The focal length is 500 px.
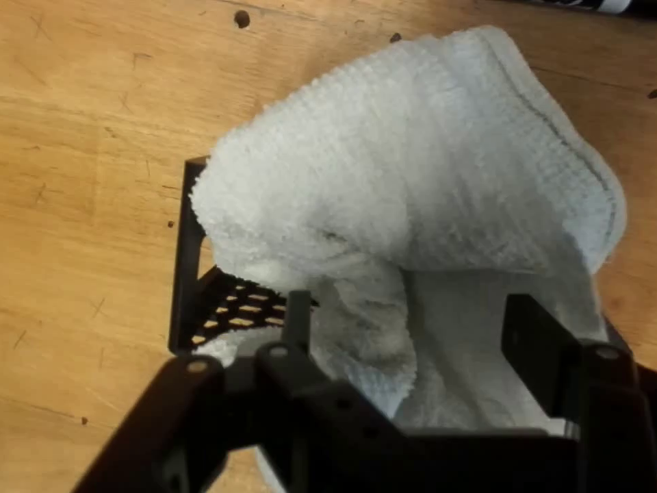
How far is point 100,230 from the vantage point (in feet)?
1.093

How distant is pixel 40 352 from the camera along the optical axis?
360 millimetres

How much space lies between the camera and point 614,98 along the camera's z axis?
0.935 ft

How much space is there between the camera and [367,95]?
162mm

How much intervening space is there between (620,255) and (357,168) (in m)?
0.222

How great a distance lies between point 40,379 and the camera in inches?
14.37

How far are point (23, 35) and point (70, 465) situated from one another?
30.8 cm

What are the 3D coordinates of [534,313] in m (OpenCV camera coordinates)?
(0.060, 0.019, 0.147)

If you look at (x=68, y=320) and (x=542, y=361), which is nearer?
(x=542, y=361)

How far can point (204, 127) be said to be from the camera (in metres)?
0.310

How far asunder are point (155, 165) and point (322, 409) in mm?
264

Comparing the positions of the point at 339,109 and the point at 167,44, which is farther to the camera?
the point at 167,44

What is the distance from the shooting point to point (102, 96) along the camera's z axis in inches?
12.28

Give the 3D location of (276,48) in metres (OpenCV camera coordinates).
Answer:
(-0.031, -0.117, 0.295)

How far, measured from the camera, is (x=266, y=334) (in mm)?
170

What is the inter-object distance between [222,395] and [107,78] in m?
0.266

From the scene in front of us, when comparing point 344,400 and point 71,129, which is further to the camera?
point 71,129

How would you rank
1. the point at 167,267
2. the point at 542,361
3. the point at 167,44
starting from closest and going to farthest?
the point at 542,361
the point at 167,44
the point at 167,267

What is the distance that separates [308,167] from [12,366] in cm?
32.5

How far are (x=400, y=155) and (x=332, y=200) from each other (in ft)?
0.085

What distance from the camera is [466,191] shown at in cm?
16.2

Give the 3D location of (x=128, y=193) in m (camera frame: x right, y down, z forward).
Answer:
(-0.131, -0.035, 0.325)

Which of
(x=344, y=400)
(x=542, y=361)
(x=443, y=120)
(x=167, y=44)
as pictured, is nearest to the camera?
(x=344, y=400)
